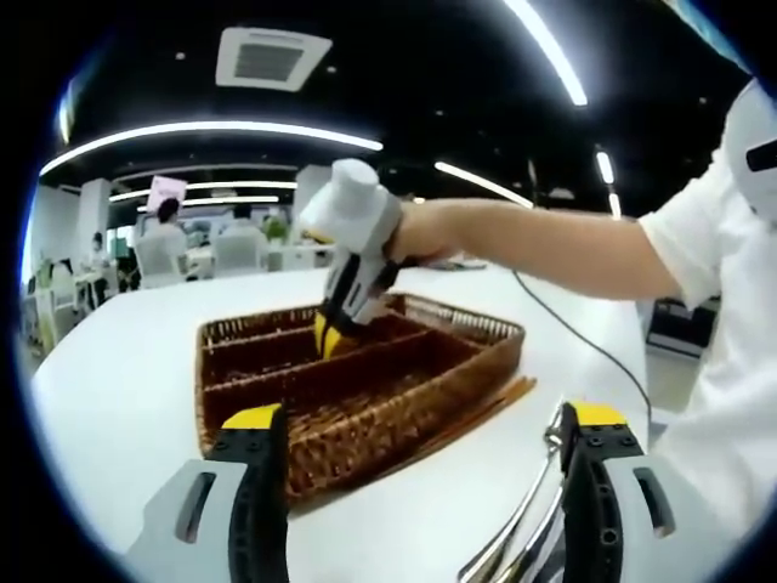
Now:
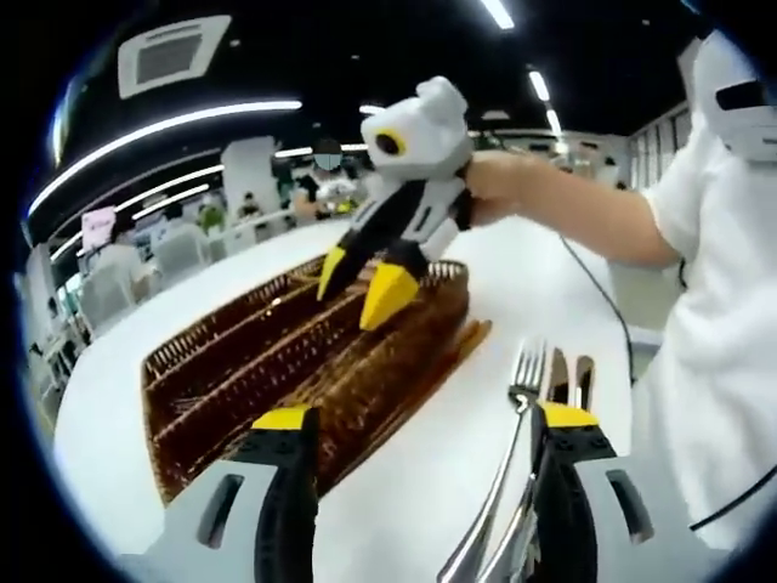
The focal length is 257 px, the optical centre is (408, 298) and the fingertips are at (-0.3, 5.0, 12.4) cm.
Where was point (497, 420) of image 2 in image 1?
[532, 454]
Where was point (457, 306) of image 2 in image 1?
[509, 360]
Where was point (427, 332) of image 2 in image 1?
[485, 373]
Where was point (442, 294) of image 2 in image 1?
[498, 347]
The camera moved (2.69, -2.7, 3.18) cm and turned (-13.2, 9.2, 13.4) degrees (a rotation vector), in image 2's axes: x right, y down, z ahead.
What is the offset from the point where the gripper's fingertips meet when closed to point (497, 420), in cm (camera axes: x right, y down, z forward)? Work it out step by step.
Same point in image 1: (532, 454)
Lens distortion: too large to triangulate
Depth ≈ 15.8 cm
Right of the camera ≈ 6.2 cm
Down from the camera ≈ 8.5 cm
Offset = (right, down, depth) − fingertips = (6.2, 8.5, 15.8) − (-0.3, 5.0, 12.4) = (6.5, 3.5, 3.4) cm
Would closing now pinch that exact spot? no
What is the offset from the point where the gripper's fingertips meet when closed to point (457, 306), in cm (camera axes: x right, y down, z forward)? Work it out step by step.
Same point in image 1: (509, 360)
Lens distortion: too large to triangulate
Depth ≈ 25.8 cm
Right of the camera = (x − centre x) × depth ÷ focal length = (457 − 408) × 25.8 ÷ 257 = 4.9 cm
Down from the camera = (y − centre y) × depth ÷ focal length = (306 − 298) × 25.8 ÷ 257 = 0.8 cm
Offset = (right, down, depth) − fingertips = (4.9, 0.8, 25.8) − (-0.3, 5.0, 12.4) = (5.2, -4.2, 13.4) cm
Would closing now pinch that exact spot? no
